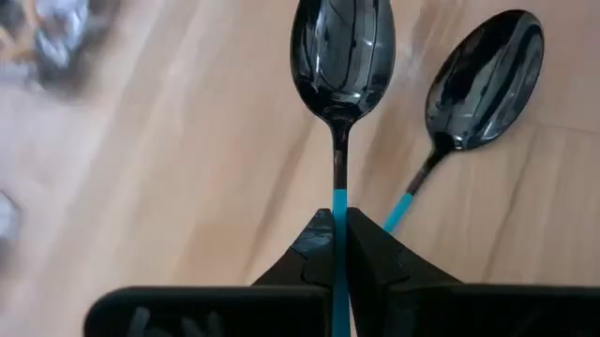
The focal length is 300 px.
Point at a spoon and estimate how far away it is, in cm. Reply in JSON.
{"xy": [486, 79], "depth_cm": 13.2}
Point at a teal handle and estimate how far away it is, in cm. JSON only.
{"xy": [392, 221], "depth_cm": 15.4}
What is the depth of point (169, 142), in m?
0.229
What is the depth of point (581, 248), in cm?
12.3
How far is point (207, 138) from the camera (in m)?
0.215
